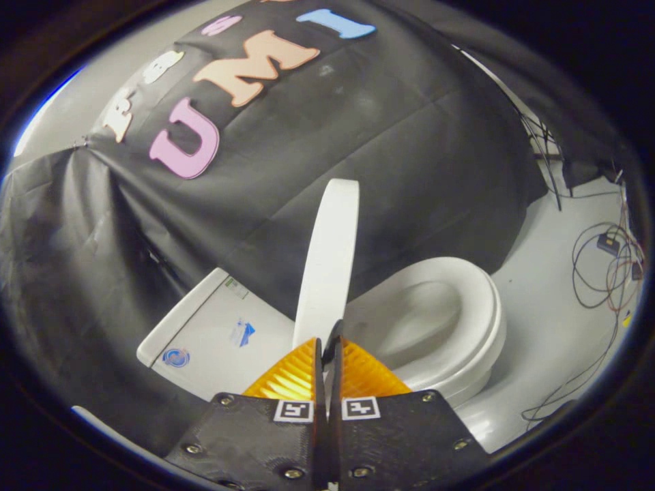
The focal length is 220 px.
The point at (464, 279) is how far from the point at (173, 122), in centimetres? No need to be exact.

About 106 cm apart.

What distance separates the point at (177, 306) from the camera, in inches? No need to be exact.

13 in from the camera.

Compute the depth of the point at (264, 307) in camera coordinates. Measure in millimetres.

Roughly 525 mm from the viewpoint.

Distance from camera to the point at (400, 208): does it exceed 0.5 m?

yes

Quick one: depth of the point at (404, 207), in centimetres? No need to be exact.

It's 63 cm away.

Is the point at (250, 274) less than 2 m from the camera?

yes

